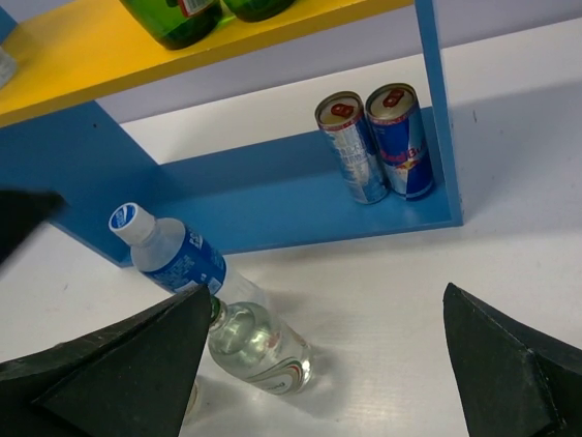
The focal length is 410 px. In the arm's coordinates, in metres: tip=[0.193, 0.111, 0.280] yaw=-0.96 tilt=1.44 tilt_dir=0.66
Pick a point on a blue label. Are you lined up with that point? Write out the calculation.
Blue label: pixel (198, 263)
Where the gripper would land if lowered vertically: (434, 420)
Offset right in the image ≈ -0.187 m
Offset up in the image ≈ 0.126 m
Image right, in the arm's axes = (cos(yaw), sin(yaw)) = (cos(-0.96), sin(-0.96)) = (0.574, -0.819)
Image up, in the arm's axes = (-sin(yaw), cos(yaw)) = (0.819, 0.574)
Move = offset right × image right + offset up × image up = -0.187 × (0.574, -0.819) + 0.126 × (0.819, 0.574) = (-0.004, 0.225) m
New position = tip + move = (0.193, 0.111) + (-0.004, 0.225) = (0.189, 0.336) m
Distance to move = √((-0.004)² + 0.225²) = 0.225 m
Lined up (within 0.02 m)? 0.225 ≥ 0.02, so no
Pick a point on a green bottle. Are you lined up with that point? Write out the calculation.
Green bottle: pixel (178, 23)
Where the gripper would land if lowered vertically: (434, 420)
Offset right in the image ≈ -0.119 m
Offset up in the image ≈ 0.233 m
Image right, in the arm's axes = (cos(yaw), sin(yaw)) = (cos(-0.96), sin(-0.96)) = (0.574, -0.819)
Image up, in the arm's axes = (-sin(yaw), cos(yaw)) = (0.819, 0.574)
Move = offset right × image right + offset up × image up = -0.119 × (0.574, -0.819) + 0.233 × (0.819, 0.574) = (0.123, 0.231) m
New position = tip + move = (0.193, 0.111) + (0.123, 0.231) = (0.316, 0.342) m
Distance to move = √(0.123² + 0.231²) = 0.262 m
Lined up (within 0.02 m)? 0.262 ≥ 0.02, so no
